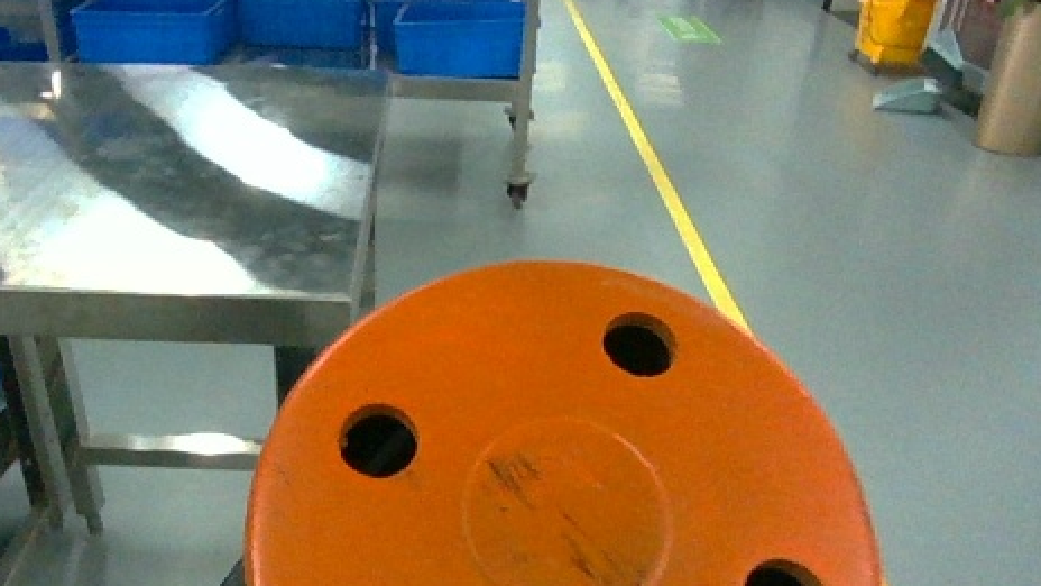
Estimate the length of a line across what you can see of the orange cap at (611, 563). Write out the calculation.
True size ≈ 4.5 cm
Endpoints: (247, 563), (878, 563)
Size in pixels = 878 - 247 = 631 px
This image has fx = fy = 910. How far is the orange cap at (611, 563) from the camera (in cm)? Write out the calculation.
Depth = focal length * true size / size in pixels = 910 * 4.5 / 631 = 6.5 cm
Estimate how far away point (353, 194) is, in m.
0.772
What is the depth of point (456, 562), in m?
0.064
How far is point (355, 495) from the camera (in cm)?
6.6
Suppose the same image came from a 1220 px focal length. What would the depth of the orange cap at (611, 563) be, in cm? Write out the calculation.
Depth = focal length * true size / size in pixels = 1220 * 4.5 / 631 = 8.7 cm
